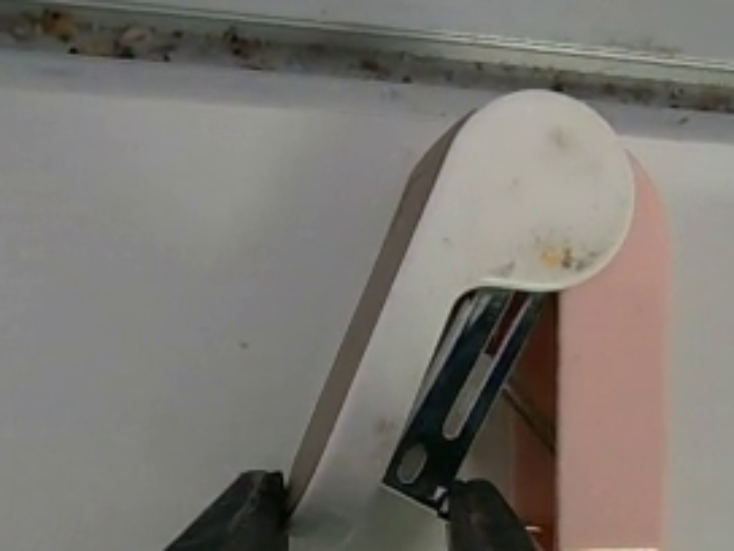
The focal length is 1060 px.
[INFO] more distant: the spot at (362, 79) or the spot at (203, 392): the spot at (362, 79)
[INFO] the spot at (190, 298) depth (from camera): 14.3 cm
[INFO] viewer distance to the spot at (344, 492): 13.5 cm
